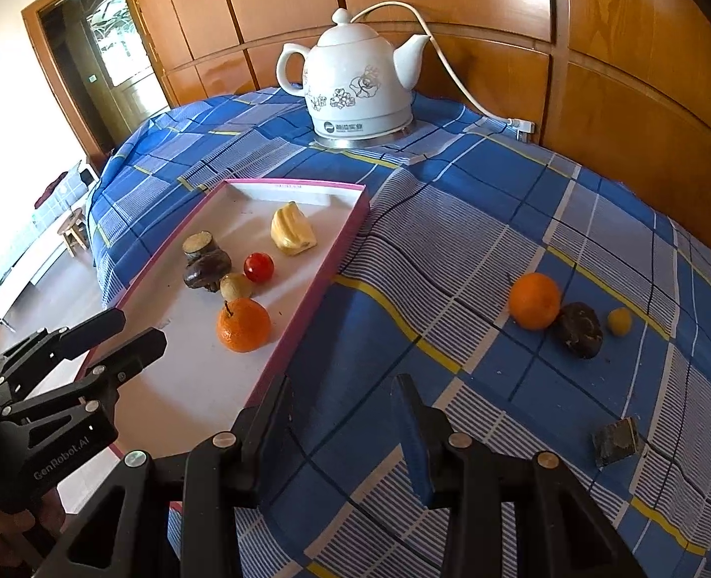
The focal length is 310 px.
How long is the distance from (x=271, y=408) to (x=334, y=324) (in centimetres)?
12.5

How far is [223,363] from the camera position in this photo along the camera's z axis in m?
0.216

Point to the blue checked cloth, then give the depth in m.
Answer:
[472,231], 0.268 m

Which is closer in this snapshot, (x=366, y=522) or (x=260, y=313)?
(x=366, y=522)

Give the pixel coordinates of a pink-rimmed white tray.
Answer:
(318, 271)

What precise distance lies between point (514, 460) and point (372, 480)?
0.116 m

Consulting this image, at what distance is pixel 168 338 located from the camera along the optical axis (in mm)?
237

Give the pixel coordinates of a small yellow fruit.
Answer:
(619, 321)

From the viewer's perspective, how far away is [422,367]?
0.656 ft

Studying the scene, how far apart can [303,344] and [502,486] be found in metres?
0.170

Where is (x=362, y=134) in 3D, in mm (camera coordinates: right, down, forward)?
(11, -209, 375)

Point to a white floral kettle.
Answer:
(360, 84)

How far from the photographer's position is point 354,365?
0.190 meters

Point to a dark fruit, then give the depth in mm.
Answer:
(579, 328), 177 mm

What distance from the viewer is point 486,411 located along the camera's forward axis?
0.176 m

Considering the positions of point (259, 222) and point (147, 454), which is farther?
point (259, 222)

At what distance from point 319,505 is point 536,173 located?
1.332 ft

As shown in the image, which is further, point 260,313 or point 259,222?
point 259,222

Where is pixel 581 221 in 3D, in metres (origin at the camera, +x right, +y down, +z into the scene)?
(0.250, -0.076, 0.264)

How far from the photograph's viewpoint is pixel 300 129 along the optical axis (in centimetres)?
45.3

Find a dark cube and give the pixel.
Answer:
(617, 441)

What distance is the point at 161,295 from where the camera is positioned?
271mm

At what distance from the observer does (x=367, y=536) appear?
0.441 feet
